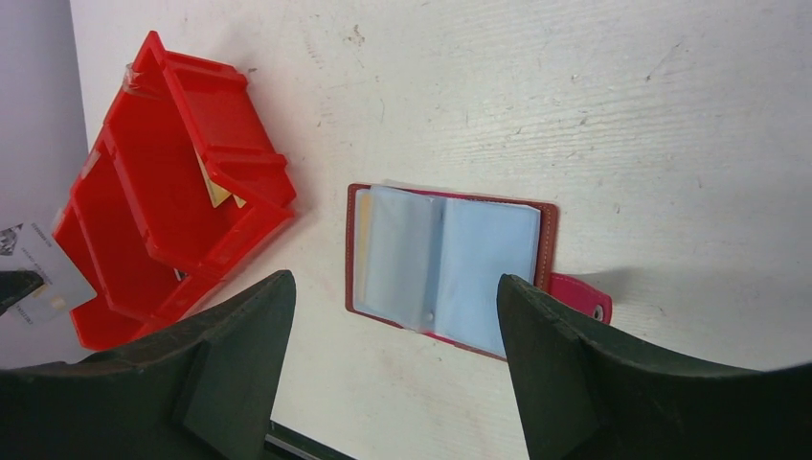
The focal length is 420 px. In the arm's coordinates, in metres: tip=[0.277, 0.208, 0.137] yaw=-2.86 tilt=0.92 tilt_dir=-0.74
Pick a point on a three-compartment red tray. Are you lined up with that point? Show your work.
Three-compartment red tray: at (156, 244)
Spot straight below the gripper: (513, 237)
Gap right in the picture ≈ -0.288 m
Gap up in the picture ≈ -0.021 m
Picture right, in the arm's axes = (cos(yaw), sin(yaw)) = (cos(-2.86), sin(-2.86)) = (-0.961, -0.278)
Picture up, in the arm's axes = (-sin(yaw), cos(yaw)) = (0.278, -0.961)
Move = gap right × picture right + gap up × picture up = -0.288 × (-0.961, -0.278) + (-0.021) × (0.278, -0.961) = (0.271, 0.100) m
New position = tip + move = (0.277, 0.208) + (0.271, 0.100) = (0.548, 0.308) m
Length of the move = √(0.271² + 0.100²) = 0.289 m
Lined up (within 0.02 m)? 0.289 ≥ 0.02, so no
